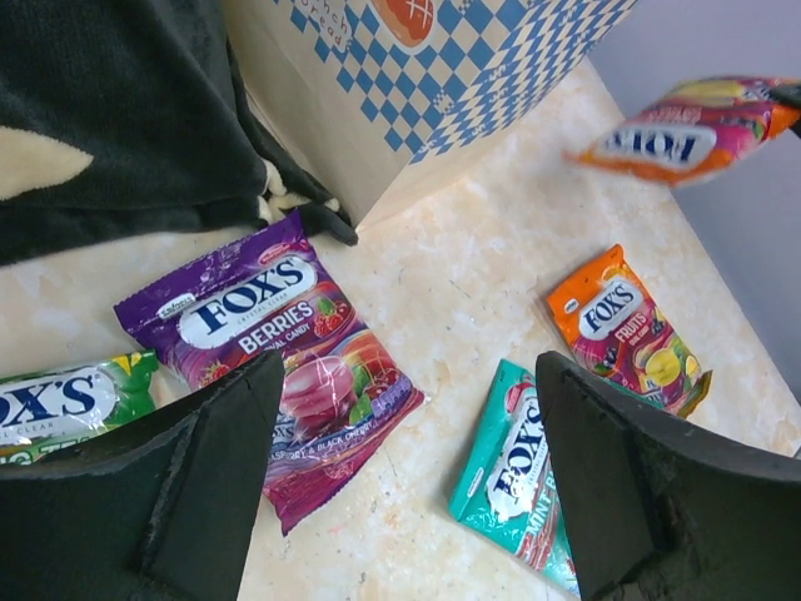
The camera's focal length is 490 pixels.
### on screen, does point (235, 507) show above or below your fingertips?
below

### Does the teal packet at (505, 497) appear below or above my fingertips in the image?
below

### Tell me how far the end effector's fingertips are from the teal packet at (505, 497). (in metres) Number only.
0.247

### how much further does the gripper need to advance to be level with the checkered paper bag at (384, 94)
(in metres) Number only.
0.189

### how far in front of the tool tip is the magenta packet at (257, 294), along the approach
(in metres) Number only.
0.126

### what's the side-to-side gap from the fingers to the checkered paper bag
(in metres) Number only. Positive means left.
0.016

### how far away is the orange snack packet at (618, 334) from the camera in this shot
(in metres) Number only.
0.453

